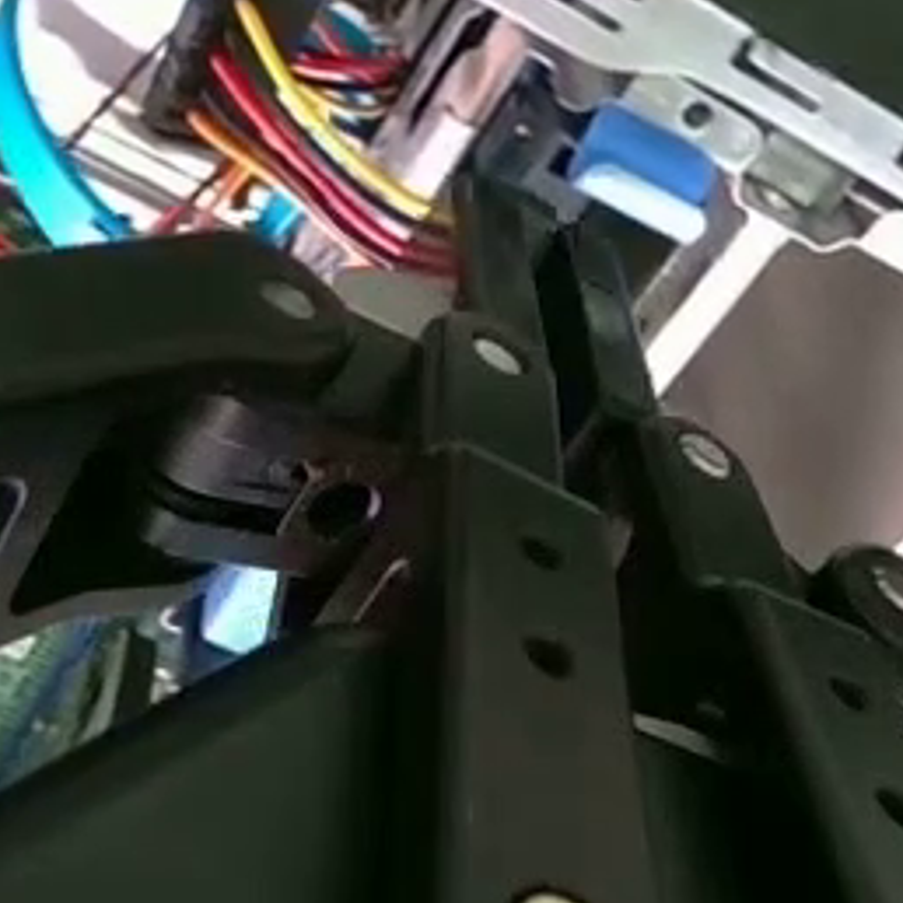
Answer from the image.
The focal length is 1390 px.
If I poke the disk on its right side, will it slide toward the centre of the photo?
yes

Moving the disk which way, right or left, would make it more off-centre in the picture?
right

